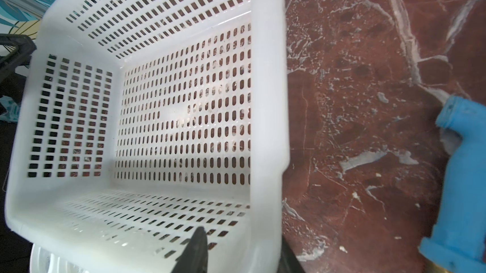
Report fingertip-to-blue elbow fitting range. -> That's about 11.7 cm.
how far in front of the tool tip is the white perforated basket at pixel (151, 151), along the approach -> 16.2 cm more.
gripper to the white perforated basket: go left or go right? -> I'm going with left.
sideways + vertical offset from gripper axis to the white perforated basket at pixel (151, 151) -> The gripper should go 12.4 cm left and 5.0 cm down.
